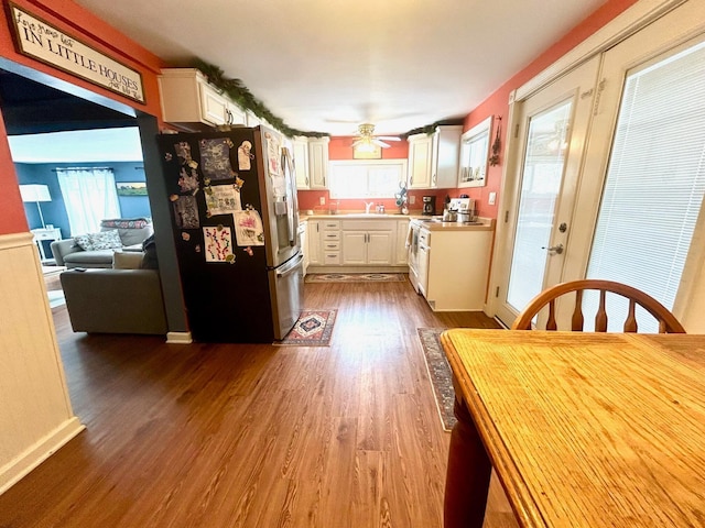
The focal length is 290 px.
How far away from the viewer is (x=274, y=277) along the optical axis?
2.31m

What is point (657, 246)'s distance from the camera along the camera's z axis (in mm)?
1286

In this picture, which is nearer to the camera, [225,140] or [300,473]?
[300,473]

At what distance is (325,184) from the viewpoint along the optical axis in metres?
4.57

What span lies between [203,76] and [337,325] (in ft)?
7.62

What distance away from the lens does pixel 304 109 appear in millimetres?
3307

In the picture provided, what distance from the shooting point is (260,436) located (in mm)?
1518

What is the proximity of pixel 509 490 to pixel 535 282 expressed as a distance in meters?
2.21

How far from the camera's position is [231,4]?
4.98 ft

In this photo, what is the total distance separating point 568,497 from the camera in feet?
1.15

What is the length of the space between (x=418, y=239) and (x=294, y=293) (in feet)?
5.55

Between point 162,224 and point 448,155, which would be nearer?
point 162,224

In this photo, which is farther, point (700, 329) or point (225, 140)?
point (225, 140)

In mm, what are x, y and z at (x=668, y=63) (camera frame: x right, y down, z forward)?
(1377, -877, 1252)

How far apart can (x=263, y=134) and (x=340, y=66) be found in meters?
0.84

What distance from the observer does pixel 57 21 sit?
1432 millimetres

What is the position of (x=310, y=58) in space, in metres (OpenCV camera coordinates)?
(-0.31, -1.52, 2.12)

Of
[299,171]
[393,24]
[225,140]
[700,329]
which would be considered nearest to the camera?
[700,329]

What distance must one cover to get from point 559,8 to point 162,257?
307 centimetres

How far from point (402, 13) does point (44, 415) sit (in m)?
2.80

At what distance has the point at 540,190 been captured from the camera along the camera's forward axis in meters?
2.14

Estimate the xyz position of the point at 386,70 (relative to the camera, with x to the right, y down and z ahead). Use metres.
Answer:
(0.27, -1.56, 2.31)

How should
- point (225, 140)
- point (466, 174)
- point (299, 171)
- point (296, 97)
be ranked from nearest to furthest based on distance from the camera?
point (225, 140), point (296, 97), point (466, 174), point (299, 171)
